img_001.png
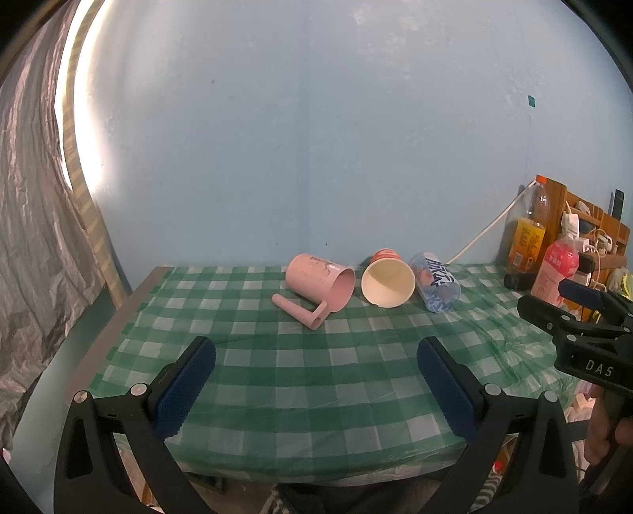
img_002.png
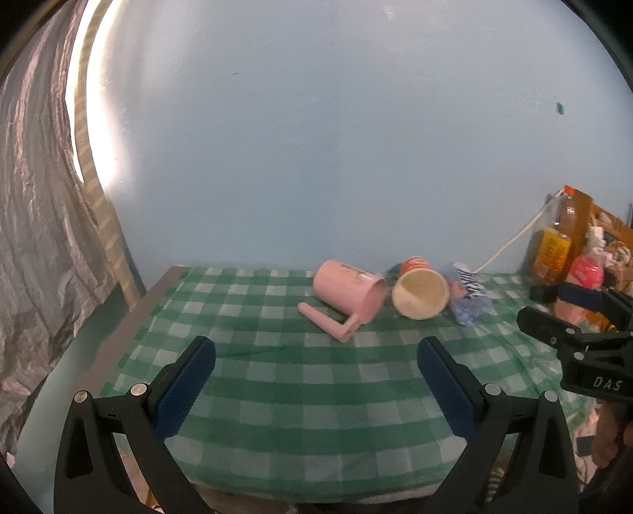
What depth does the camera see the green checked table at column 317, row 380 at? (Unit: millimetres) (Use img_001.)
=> Close to 271 millimetres.
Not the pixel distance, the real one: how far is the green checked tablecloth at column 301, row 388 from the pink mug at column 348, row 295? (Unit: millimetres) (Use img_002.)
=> About 142 millimetres.
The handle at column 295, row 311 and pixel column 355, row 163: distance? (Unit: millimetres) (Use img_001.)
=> About 289 millimetres, straight-line.
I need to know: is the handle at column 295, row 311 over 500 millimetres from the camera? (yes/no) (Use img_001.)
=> No.
